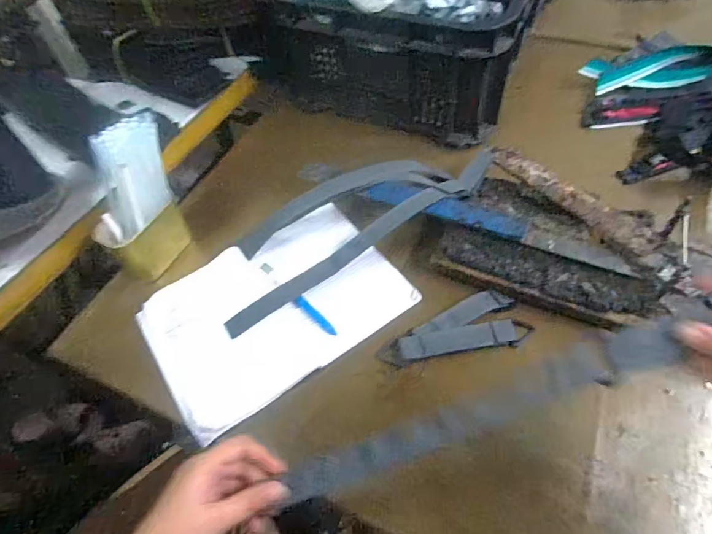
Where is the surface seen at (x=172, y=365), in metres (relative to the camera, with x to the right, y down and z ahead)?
(-0.207, 0.112, 0.507)

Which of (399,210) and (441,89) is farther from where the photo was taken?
(441,89)

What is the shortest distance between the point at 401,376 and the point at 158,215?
362mm

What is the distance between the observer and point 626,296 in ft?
1.550

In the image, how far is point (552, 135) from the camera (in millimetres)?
695

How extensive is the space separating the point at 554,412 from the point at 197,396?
0.377 m

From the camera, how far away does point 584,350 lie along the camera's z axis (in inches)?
18.74

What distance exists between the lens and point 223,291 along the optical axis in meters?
0.562

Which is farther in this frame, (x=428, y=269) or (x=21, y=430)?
(x=21, y=430)

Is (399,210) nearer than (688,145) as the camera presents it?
Yes

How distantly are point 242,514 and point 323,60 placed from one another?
2.122 feet

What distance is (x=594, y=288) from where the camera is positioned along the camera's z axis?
0.489 m

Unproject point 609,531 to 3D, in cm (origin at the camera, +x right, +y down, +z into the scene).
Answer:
(22.5, 23.5, 39.8)

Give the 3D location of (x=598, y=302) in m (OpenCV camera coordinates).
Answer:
(0.262, 0.039, 0.484)

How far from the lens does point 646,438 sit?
0.435 m

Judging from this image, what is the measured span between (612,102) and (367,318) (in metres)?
0.539

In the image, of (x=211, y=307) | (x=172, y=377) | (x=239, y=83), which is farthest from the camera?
(x=239, y=83)

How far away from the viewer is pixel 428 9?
57.3 cm

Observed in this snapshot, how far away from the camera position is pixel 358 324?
0.524 metres

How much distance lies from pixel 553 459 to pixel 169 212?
0.530 meters

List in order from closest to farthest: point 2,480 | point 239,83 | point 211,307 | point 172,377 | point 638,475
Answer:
point 638,475
point 172,377
point 211,307
point 2,480
point 239,83

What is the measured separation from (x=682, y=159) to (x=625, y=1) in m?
0.572

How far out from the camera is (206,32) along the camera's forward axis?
0.746 metres
